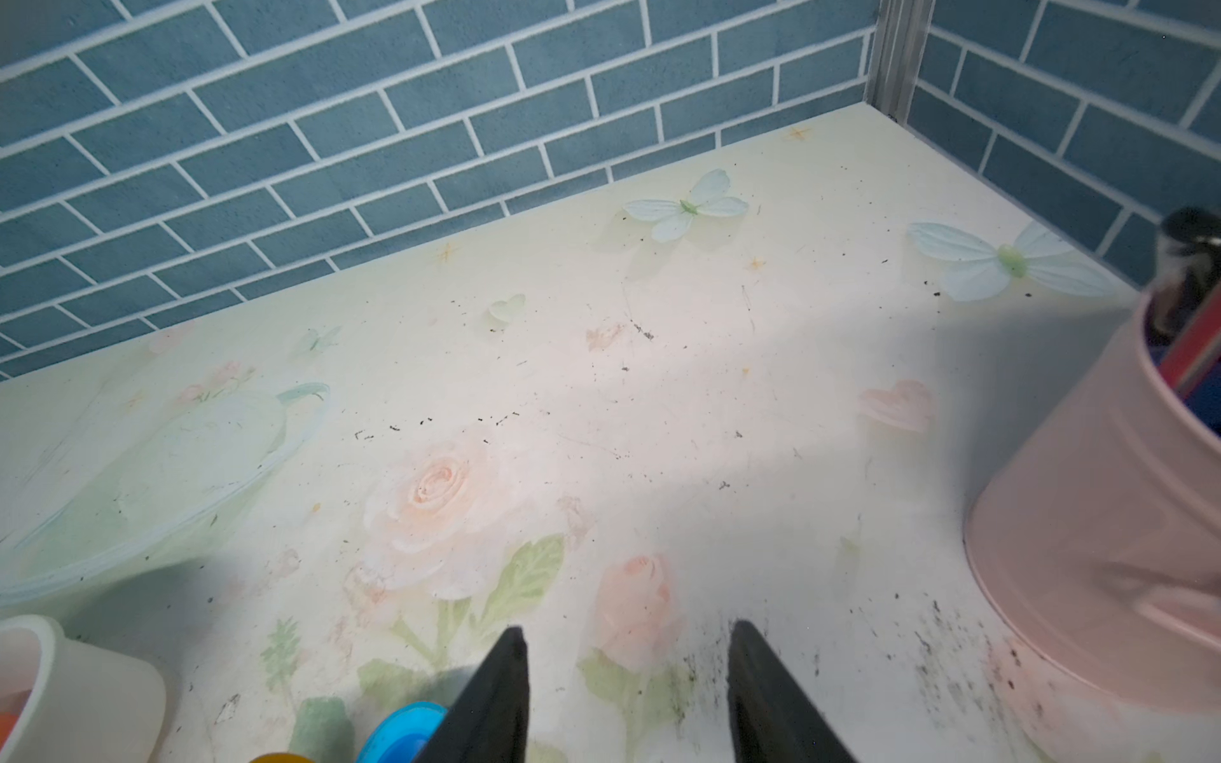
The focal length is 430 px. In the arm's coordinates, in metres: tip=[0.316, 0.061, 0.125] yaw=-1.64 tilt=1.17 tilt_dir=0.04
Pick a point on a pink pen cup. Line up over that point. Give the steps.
Pink pen cup: pixel (1090, 529)
Going straight down, the gripper lands at: (686, 708)
Error right in the image ≈ 0.134 m
Error up in the image ≈ 0.033 m
Image right, in the arm's axes = (cos(yaw), sin(yaw)) = (cos(-1.64), sin(-1.64)) = (-0.069, -0.998)
Image up, in the arm's axes = (-sin(yaw), cos(yaw)) = (0.998, -0.069)
Move = error right × image right + error up × image up = 0.134 × (-0.069, -0.998) + 0.033 × (0.998, -0.069) = (0.024, -0.136) m
Target = tip + move = (0.316, 0.061) + (0.024, -0.136) = (0.340, -0.075) m
Distance to move = √(0.024² + (-0.136)²) = 0.138 m
Already lined up (within 0.02 m)? 0.138 ≥ 0.02, so no
